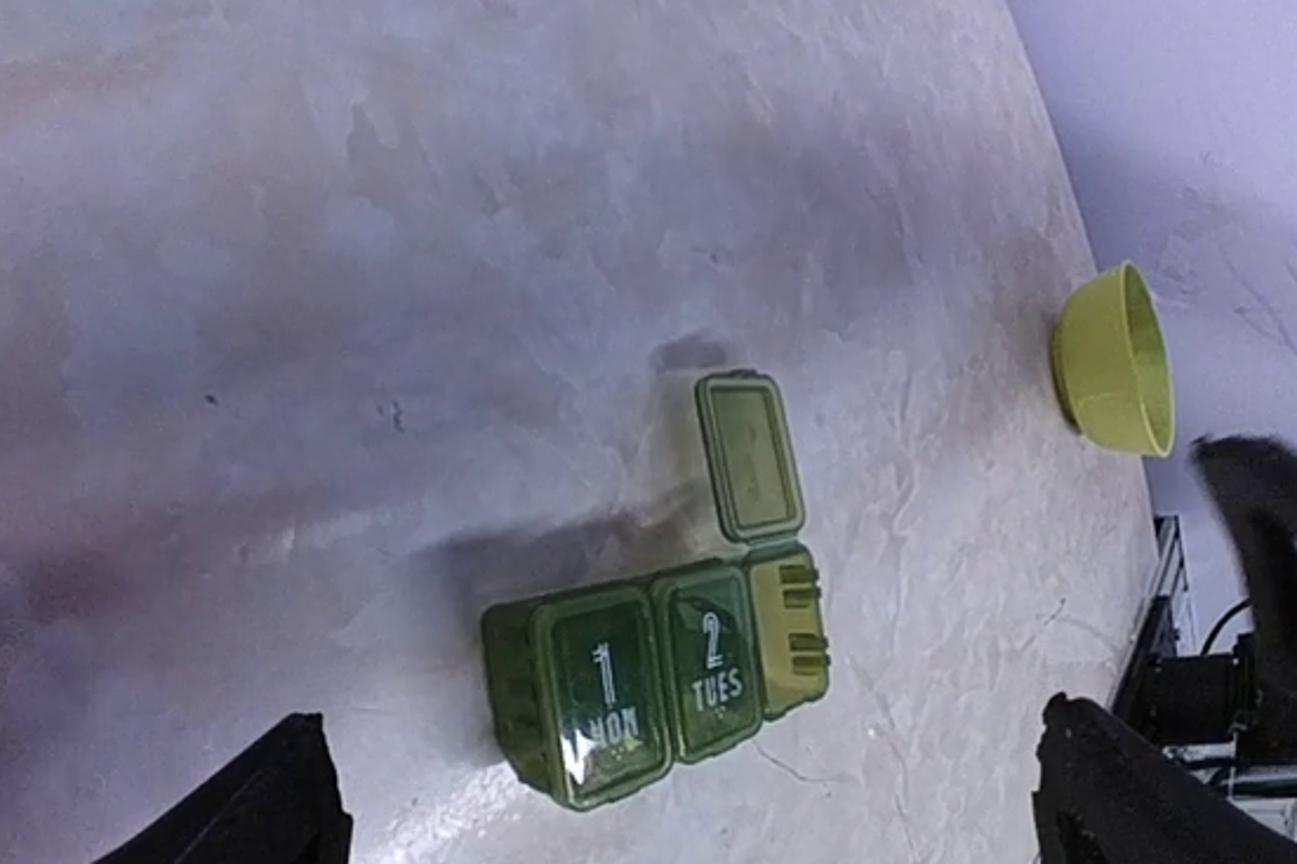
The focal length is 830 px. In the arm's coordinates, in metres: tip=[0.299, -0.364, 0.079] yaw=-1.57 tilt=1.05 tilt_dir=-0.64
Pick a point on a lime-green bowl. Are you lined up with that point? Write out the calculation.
Lime-green bowl: pixel (1112, 373)
Spot straight below the gripper: (415, 708)
Error right in the image: about 0.351 m
Error up in the image: about 0.127 m
Image right, in the arm's axes = (cos(yaw), sin(yaw)) = (cos(-1.57), sin(-1.57)) = (0.001, -1.000)
Image up, in the arm's axes = (-sin(yaw), cos(yaw)) = (1.000, 0.001)
Move = error right * image right + error up * image up = 0.351 * (0.001, -1.000) + 0.127 * (1.000, 0.001) = (0.127, -0.351) m
Target = tip + move = (0.299, -0.364) + (0.127, -0.351) = (0.426, -0.715) m
Distance to move = sqrt(0.127^2 + (-0.351)^2) = 0.373 m
Lined up (within 0.02 m)? 0.373 >= 0.02, so no
